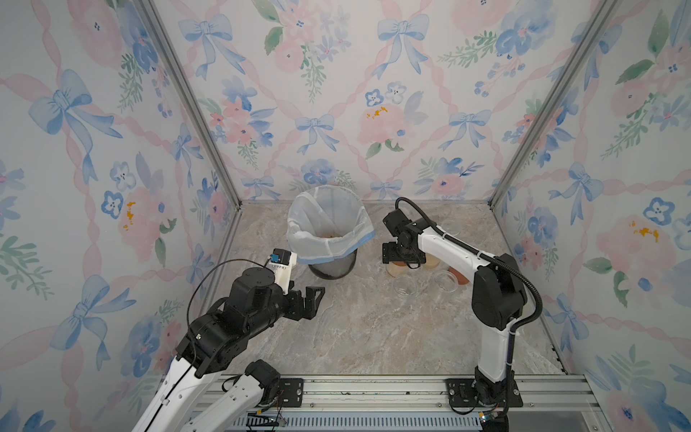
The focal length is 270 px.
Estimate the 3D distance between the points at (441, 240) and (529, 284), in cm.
19.9
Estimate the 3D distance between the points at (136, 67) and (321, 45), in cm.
49.0
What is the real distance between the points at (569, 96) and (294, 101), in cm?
88.9
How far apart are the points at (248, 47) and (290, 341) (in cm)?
90.4
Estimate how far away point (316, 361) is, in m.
0.811
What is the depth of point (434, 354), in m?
0.828
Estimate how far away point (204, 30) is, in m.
0.760
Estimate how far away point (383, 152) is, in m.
1.074
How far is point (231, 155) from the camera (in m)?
1.074
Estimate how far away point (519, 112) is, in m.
0.946
